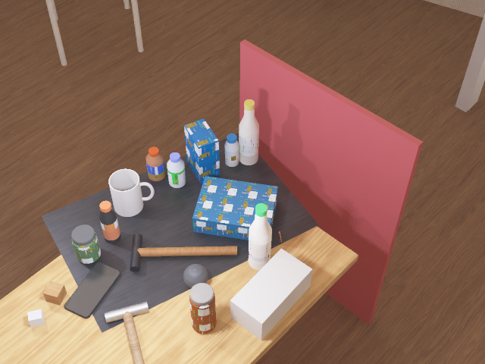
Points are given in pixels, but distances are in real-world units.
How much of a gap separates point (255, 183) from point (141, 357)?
0.65 meters

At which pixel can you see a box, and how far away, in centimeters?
[201, 150], 196.1 centimeters

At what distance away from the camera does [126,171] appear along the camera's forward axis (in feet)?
6.43

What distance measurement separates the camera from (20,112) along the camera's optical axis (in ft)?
10.30

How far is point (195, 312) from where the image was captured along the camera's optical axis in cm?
165.6

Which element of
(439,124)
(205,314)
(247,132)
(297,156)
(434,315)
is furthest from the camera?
(439,124)

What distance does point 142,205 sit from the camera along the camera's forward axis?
1994 millimetres

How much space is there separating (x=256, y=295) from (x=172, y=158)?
498 mm

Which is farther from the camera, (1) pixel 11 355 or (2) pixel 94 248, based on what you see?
(2) pixel 94 248

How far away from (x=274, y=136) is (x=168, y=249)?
538 millimetres

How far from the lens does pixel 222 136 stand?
3.04 metres

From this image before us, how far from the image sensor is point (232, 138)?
2.04 metres

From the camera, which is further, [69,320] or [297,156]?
[297,156]

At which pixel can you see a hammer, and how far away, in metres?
(173, 252), 1.874 metres

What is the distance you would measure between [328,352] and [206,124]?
922mm

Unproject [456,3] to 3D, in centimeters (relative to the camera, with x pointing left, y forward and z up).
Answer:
(-113.8, 365.5, 94.9)

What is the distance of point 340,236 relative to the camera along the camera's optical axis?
7.345ft

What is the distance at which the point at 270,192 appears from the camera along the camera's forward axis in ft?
6.43

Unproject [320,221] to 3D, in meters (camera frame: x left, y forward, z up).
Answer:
(-0.259, 2.267, -0.129)
